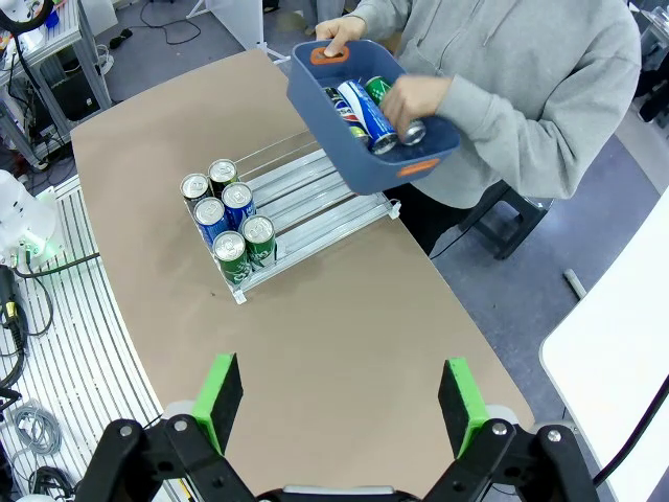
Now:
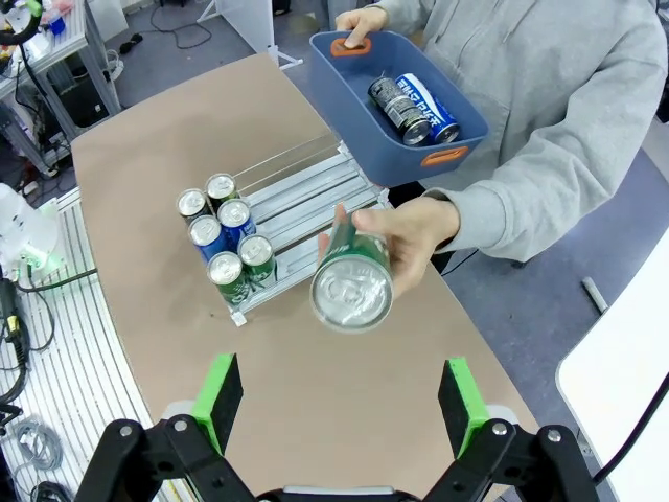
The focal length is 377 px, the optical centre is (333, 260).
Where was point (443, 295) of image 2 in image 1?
[431, 275]
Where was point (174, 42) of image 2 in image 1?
[163, 37]
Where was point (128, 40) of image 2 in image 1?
[117, 35]
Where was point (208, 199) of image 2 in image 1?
[211, 183]
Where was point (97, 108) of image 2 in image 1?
[88, 101]
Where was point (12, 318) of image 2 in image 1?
[10, 304]
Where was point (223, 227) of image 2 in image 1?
[226, 208]
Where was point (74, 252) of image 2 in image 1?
[72, 239]
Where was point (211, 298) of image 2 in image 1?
[212, 278]
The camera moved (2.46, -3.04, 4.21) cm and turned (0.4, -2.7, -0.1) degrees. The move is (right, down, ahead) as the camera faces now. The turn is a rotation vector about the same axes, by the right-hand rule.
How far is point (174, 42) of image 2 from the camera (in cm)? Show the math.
Match in image 1: (163, 37)
Lens distortion: too large to triangulate
Depth by eye ≈ 218.2 cm
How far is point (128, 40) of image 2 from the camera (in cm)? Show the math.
Match in image 1: (117, 35)
Lens distortion: too large to triangulate
Depth by eye ≈ 219.7 cm
